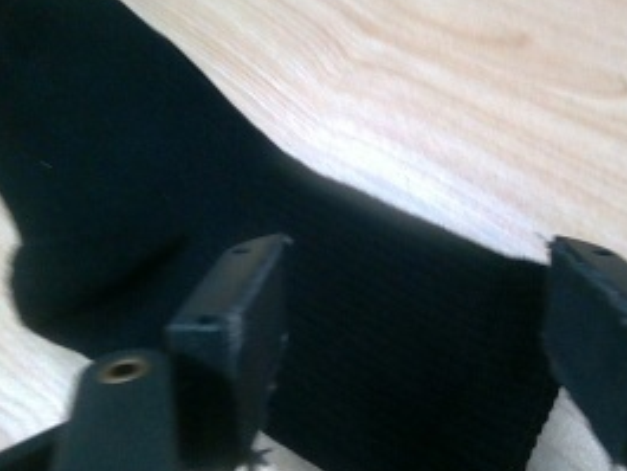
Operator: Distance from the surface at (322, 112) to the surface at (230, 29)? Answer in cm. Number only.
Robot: 6.5
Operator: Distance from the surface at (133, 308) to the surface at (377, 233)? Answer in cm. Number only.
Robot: 7.3
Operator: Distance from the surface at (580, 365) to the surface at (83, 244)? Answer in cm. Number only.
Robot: 14.7
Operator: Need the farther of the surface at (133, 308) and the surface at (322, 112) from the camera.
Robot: surface at (322, 112)
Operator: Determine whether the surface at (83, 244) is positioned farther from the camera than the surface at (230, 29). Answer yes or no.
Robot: No.
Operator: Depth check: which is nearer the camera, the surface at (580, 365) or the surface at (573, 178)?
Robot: surface at (580, 365)
